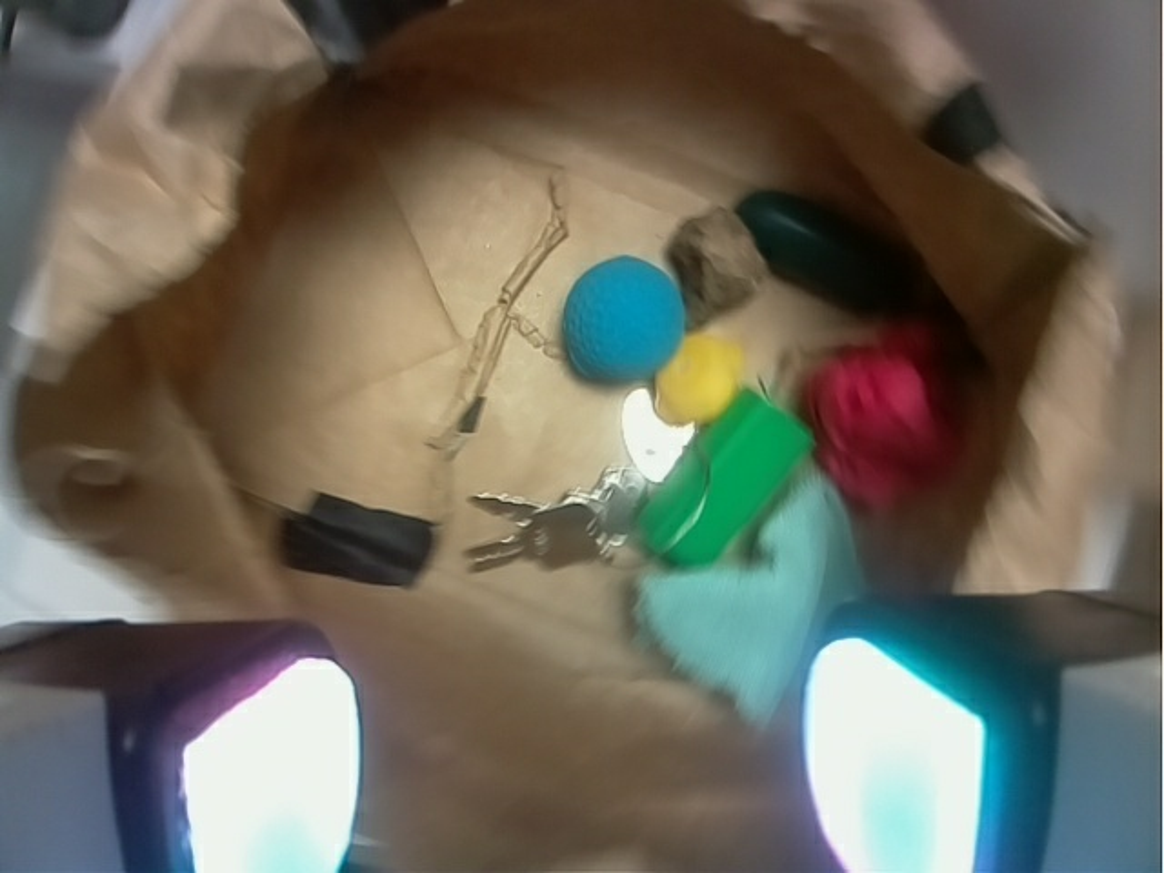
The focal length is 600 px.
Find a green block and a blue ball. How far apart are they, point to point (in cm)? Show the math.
Green block: at (724, 477), depth ~ 20.1 cm
Blue ball: at (624, 319), depth ~ 19.3 cm
Offset across the image ~ 6.2 cm
Depth offset = 20.1 - 19.3 = 0.8 cm
Distance = sqrt(offset across the image**2 + depth offset**2) = sqrt(6.2**2 + 0.8**2) = 6.3 cm
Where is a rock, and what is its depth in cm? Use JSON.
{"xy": [715, 259], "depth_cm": 20.1}
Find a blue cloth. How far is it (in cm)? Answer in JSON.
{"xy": [757, 602], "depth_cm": 19.4}
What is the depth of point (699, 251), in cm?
20.3
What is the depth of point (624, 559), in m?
0.227
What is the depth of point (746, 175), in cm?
22.3
